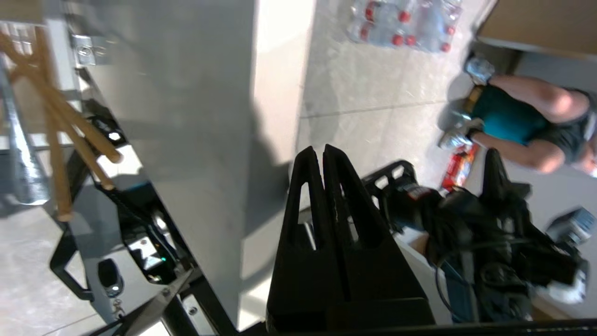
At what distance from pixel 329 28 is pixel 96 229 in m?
0.94

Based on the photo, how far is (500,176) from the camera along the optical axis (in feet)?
1.37

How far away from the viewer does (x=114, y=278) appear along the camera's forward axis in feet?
1.47

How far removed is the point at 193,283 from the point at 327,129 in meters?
0.95

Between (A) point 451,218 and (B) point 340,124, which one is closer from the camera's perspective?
(A) point 451,218

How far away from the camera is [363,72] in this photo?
1.24 meters

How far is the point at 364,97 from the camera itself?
130.8 centimetres

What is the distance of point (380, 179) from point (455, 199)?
16.3 cm

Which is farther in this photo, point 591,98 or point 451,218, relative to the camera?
point 591,98

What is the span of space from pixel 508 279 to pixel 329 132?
929 mm

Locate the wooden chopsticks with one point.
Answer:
[61, 126]

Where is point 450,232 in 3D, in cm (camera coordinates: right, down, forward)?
(24.5, 9.7, 47.8)

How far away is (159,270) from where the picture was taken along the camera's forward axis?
76.3 centimetres

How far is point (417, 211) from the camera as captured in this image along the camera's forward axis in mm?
532

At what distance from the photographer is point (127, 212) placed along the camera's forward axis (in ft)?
2.01

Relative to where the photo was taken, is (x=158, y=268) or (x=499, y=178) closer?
(x=499, y=178)

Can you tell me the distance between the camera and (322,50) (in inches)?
43.15

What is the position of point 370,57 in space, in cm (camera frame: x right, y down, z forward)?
(29.8, -46.1, 122.4)
